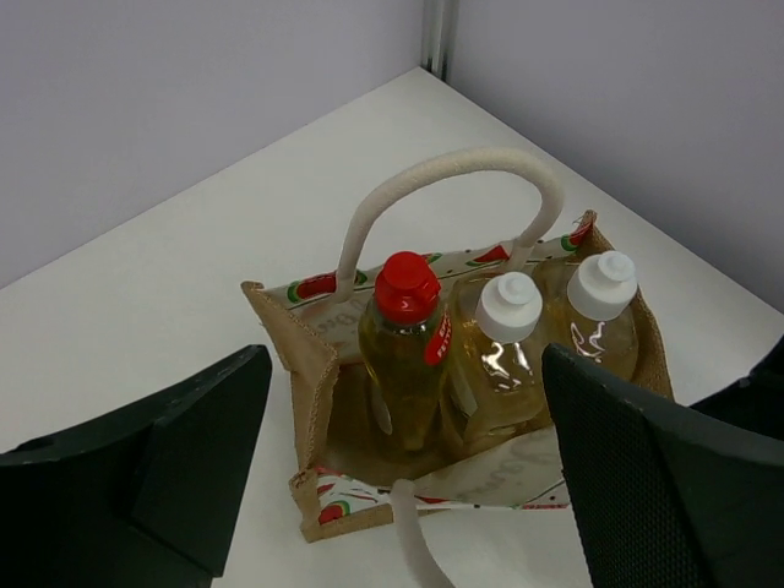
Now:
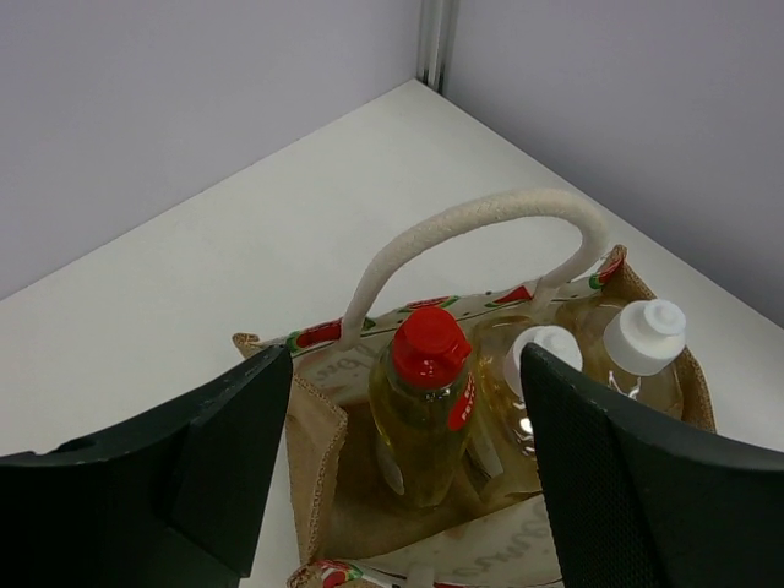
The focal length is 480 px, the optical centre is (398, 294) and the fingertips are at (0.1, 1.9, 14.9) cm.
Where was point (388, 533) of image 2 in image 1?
[381, 474]
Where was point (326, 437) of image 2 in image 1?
[319, 370]
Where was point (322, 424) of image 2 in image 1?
[316, 361]
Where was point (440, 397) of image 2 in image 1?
[417, 333]
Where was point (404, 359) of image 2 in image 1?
[385, 297]
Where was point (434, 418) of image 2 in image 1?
[412, 352]
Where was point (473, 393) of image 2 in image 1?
[449, 334]
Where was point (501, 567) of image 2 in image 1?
[479, 498]
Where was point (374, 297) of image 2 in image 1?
[360, 246]
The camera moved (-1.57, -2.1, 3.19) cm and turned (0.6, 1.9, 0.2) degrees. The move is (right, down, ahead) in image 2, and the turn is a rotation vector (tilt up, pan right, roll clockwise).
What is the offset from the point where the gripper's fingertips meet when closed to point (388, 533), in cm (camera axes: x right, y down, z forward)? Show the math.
Match in image 1: (381, 474)
Lens distortion: small
With the camera's turn undone = (381, 474) rotated by (-0.6, -1.9, -0.2) degrees = (366, 480)
Disparity in y = 480 − 533 = -53 px
Pixels from centre = 480 − 294 = 186 px
Depth = (focal length × move down − pixels from centre × move ahead) / disparity = (480 × (-2.1) − 186 × 3.19) / (-53) = (-1008 − 593.34) / (-53) = -1601.34 / (-53) = 30.2 cm
Right of the camera ≈ -0.6 cm
Down from the camera ≈ 15.2 cm
Offset = (right, down, depth) − fingertips = (-0.6, 15.2, 30.2) − (0.1, 1.9, 14.9) = (-0.7, 13.3, 15.3) cm
Would closing now pinch that exact spot? no
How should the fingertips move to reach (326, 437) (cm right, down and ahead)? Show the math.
Match in image 1: (319, 370)
Lens distortion: small
With the camera's turn undone = (319, 370) rotated by (-0.6, -1.9, -0.2) degrees = (303, 376)
Disparity in y = 376 − 437 = -61 px
Pixels from centre = 376 − 294 = 82 px
Depth = (focal length × move down − pixels from centre × move ahead) / disparity = (480 × (-2.1) − 82 × 3.19) / (-61) = (-1008 − 261.58) / (-61) = -1269.58 / (-61) = 20.8 cm
Right of the camera = (x − centre x) × depth / focal length = (326 − 398) × 20.8 / 480 = -3.1 cm
Down from the camera = (y − centre y) × depth / focal length = (437 − 294) × 20.8 / 480 = 6.2 cm
Offset = (right, down, depth) − fingertips = (-3.1, 6.2, 20.8) − (0.1, 1.9, 14.9) = (-3.2, 4.3, 5.9) cm
Would closing now pinch that exact spot? no
